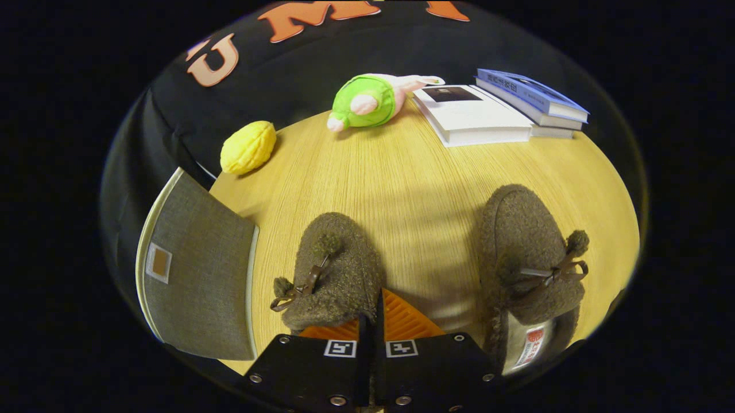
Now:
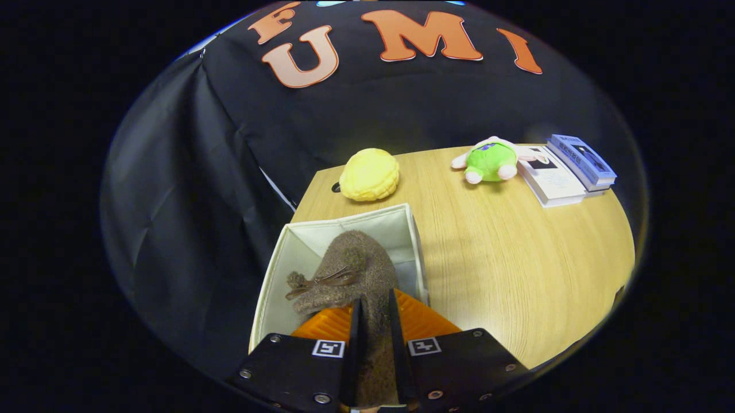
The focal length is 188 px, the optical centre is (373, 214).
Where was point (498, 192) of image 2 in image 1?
[375, 137]
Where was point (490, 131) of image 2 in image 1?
hidden
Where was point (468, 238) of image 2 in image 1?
[307, 198]
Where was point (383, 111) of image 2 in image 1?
[280, 84]
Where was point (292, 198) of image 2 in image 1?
hidden
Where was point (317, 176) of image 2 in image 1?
hidden
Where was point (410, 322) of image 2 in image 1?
on the gripper
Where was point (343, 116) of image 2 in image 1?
[248, 98]
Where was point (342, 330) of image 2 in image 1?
on the gripper
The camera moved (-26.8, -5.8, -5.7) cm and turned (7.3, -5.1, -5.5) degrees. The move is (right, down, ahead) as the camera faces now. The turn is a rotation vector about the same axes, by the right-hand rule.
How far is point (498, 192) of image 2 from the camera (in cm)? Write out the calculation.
Same point in image 1: (375, 137)
Lens distortion: too large to triangulate
Depth ≈ 39.8 cm
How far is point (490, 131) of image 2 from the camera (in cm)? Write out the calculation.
Same point in image 1: hidden, so can't triangulate
Depth ≈ 56.3 cm
